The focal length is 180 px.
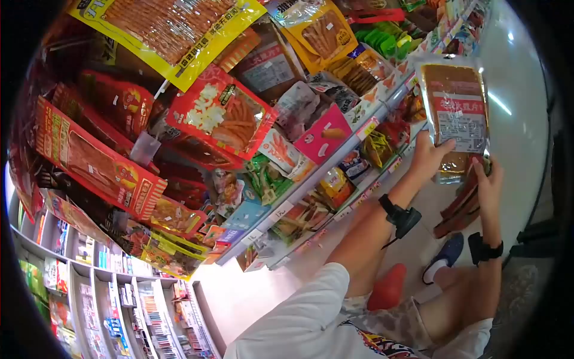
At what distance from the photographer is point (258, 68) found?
44.2cm

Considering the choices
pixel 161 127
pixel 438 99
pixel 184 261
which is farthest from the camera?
pixel 184 261

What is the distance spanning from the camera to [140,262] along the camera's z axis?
1.208 m

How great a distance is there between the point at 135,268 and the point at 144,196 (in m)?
1.650

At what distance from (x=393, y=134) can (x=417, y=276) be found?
0.808 metres

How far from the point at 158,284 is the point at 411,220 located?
6.249 feet

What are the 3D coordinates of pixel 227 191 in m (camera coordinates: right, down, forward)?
(-0.199, 0.050, 0.608)

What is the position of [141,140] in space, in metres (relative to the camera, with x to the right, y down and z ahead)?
(-0.246, -0.061, 0.237)

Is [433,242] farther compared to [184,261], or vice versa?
[433,242]

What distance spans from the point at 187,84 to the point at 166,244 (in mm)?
506

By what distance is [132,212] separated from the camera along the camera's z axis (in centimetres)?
32.2

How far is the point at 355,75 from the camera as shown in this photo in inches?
17.48

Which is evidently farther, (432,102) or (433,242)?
(433,242)

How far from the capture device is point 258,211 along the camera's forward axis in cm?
58.9

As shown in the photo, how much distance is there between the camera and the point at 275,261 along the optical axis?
3.005ft

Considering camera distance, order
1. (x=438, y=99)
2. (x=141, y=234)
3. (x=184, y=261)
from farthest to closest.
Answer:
(x=184, y=261) → (x=141, y=234) → (x=438, y=99)

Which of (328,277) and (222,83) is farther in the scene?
(222,83)

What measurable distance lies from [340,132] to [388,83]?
9.47 inches

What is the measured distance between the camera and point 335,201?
2.562ft

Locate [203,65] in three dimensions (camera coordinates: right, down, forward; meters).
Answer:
(-0.127, -0.170, 0.225)

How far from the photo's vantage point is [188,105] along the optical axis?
12.70 inches

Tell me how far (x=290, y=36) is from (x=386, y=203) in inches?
17.16

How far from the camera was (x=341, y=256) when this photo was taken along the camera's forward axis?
0.367 meters
